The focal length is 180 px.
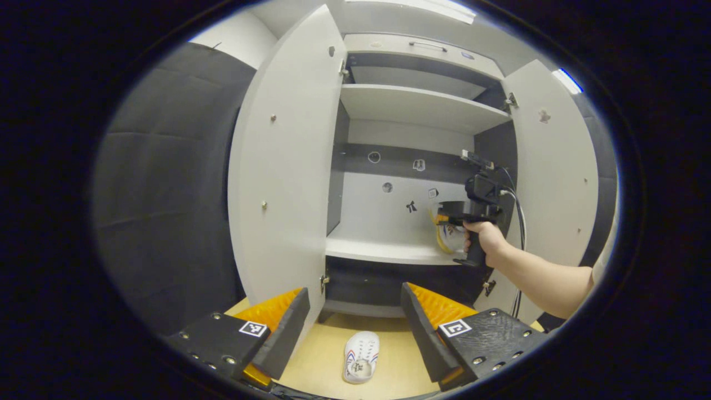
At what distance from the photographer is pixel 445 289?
0.510 meters

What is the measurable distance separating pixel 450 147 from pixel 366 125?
1.110 ft

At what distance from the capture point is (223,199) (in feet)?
2.572

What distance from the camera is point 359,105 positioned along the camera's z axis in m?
0.513

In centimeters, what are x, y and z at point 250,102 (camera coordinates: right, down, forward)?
(-9.5, -10.2, 11.6)

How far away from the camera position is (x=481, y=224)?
0.275 m

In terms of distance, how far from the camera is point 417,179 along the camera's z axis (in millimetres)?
614

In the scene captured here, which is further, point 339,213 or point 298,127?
point 339,213

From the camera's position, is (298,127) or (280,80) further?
(298,127)

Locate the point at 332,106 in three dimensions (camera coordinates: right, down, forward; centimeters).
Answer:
(-5.0, -23.5, 33.3)

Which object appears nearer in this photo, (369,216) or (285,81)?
(285,81)

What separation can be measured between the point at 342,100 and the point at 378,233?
1.797ft

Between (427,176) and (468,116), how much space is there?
0.297 m

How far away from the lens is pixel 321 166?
33.2cm

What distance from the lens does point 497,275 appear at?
1.091ft

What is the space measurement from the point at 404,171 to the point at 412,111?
0.251m

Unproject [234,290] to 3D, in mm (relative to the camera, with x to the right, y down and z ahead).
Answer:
(-765, 638, 788)

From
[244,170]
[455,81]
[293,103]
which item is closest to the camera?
[244,170]

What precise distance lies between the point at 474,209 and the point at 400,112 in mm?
447

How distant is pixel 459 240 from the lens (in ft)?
1.281

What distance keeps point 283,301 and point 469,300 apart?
590 mm

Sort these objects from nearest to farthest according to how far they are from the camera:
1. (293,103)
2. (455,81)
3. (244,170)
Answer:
(244,170) → (293,103) → (455,81)

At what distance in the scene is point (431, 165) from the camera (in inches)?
23.69
